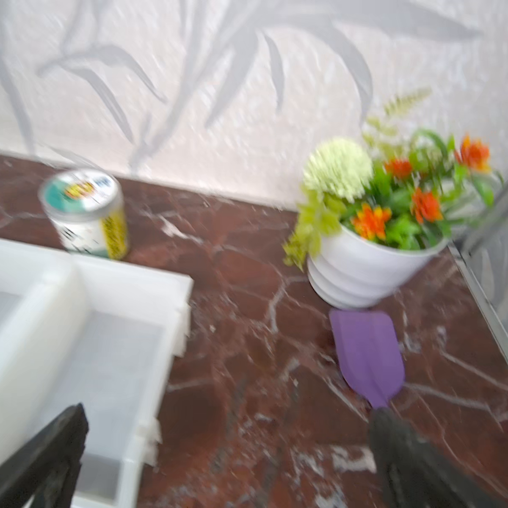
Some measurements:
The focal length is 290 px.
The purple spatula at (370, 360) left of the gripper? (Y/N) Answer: N
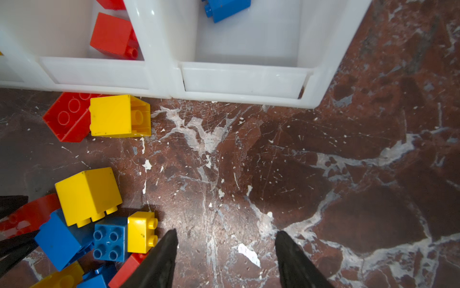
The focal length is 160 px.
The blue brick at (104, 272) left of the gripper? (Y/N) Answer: Y
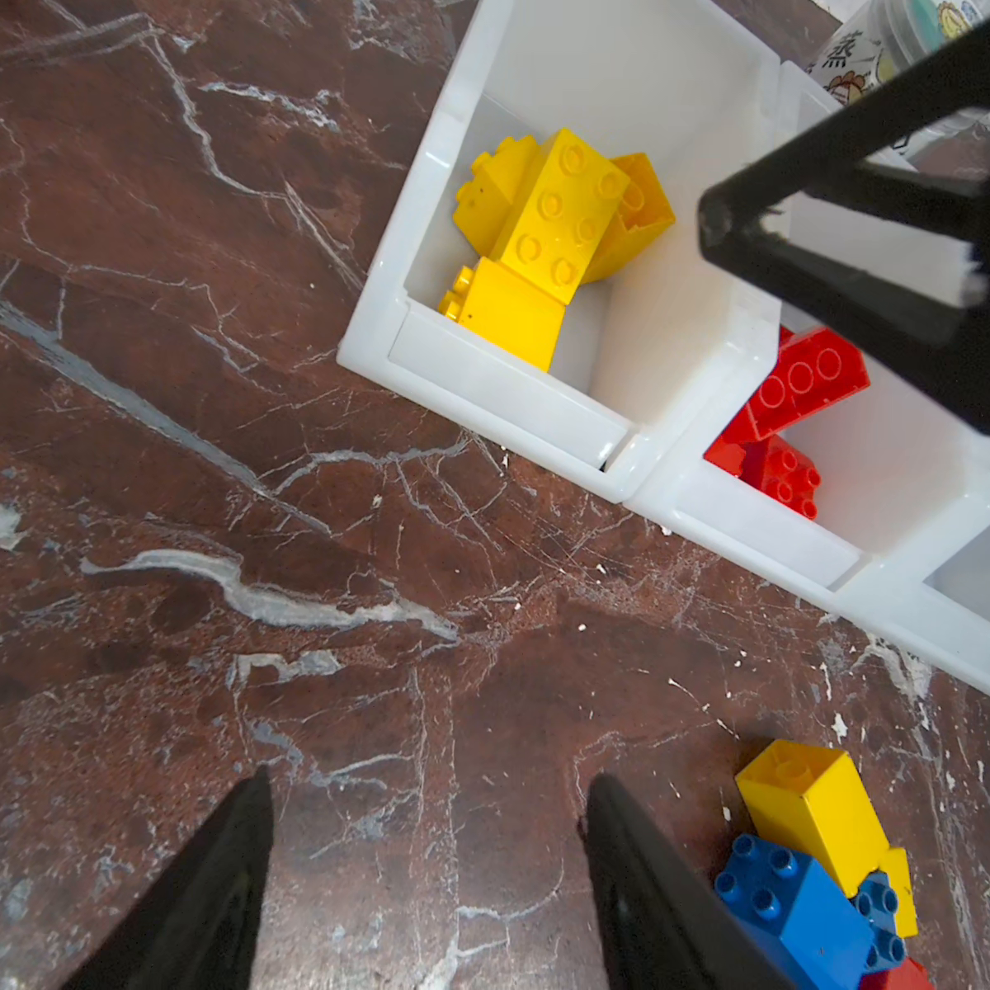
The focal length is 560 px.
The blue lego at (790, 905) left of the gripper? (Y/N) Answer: N
